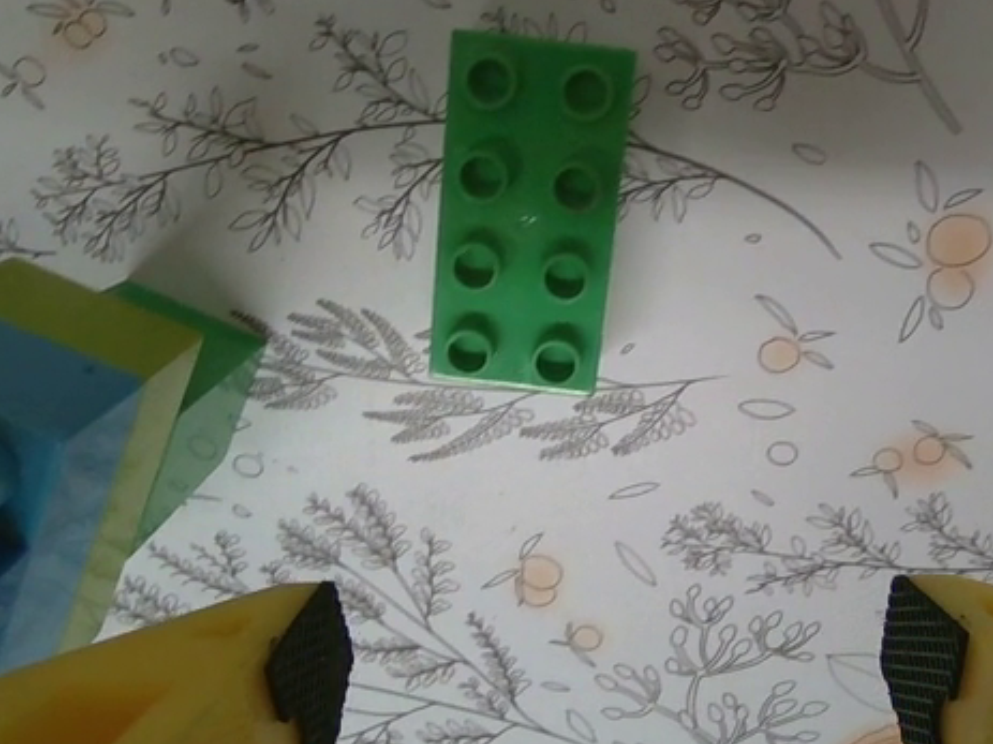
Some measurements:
length estimate for the dark green brick at (522, 211) ... 62 mm.
object width the dark green brick at (522, 211) ... 31 mm.
depth of the dark green brick at (522, 211) ... 148 mm.
